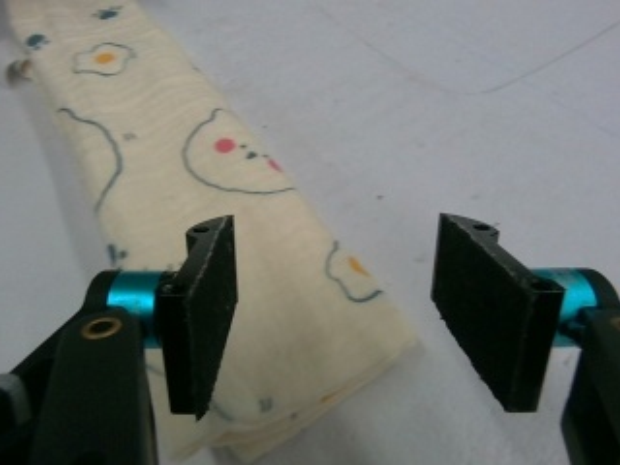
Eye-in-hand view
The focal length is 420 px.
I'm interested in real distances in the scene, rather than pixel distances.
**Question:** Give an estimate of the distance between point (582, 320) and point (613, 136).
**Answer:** Looks like 15.0 cm.

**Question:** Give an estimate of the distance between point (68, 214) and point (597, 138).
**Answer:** Looks like 23.1 cm.

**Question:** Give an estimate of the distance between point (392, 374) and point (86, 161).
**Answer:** Looks like 14.9 cm.

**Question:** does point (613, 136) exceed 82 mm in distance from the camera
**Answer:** Yes.

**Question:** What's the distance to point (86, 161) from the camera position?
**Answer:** Somewhere near 17.6 cm.

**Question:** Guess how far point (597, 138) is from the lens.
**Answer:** 18.4 cm or so.

